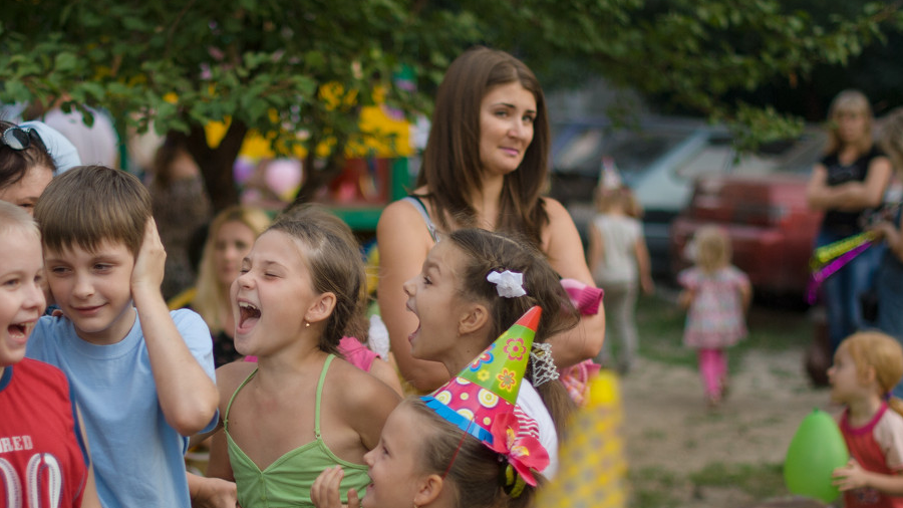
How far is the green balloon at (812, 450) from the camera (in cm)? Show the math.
Edges: (826, 412), (804, 496)
True size ≈ 29.3 cm
Size in the image = √((826 − 804)² + (496 − 412)²) = 87 px
Focal length ≈ 1090 px
Depth = focal length × true size / size in the image = 1090 × 29.3 / 87 = 367.1 cm
